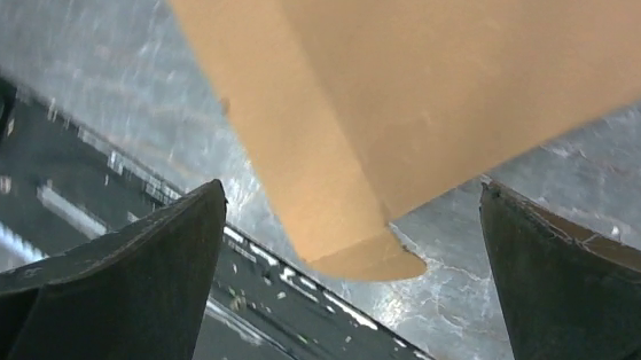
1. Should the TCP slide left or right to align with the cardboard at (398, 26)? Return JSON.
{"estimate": "right"}
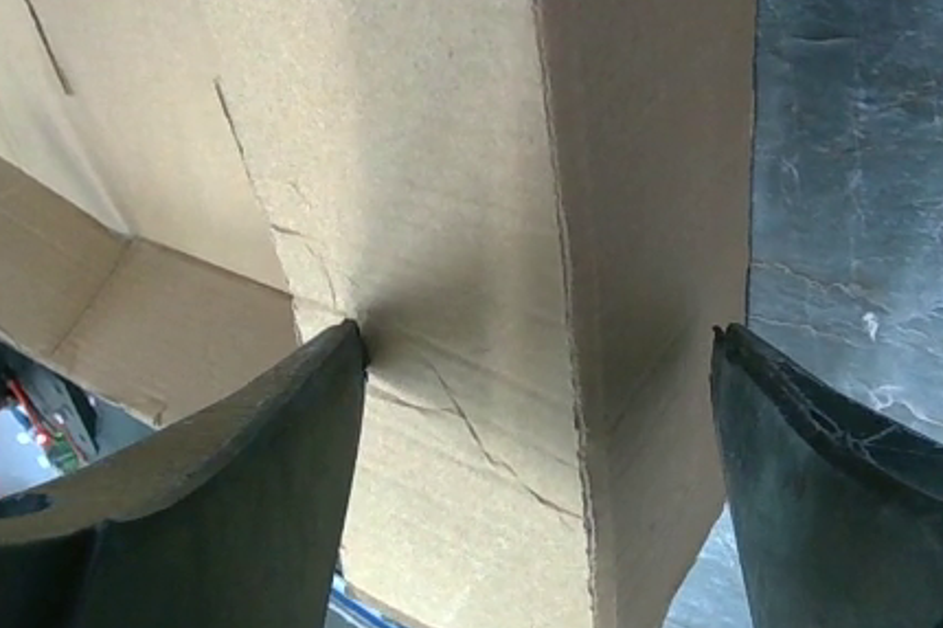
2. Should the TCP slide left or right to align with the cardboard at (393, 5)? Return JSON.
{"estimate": "left"}
